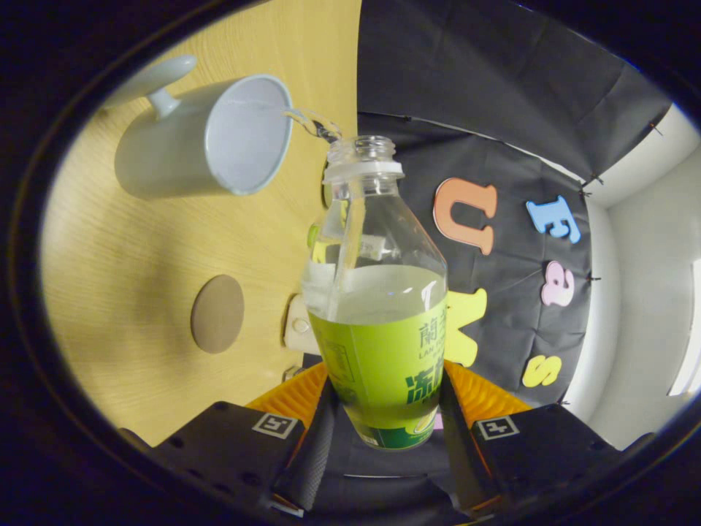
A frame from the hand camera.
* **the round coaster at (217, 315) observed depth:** 23.4 centimetres
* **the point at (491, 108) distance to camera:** 65.3 centimetres
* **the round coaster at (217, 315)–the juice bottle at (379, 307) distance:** 23.0 centimetres
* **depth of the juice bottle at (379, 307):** 8.1 centimetres
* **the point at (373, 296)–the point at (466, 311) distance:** 80.3 centimetres
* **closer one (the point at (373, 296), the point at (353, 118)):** The point at (373, 296)
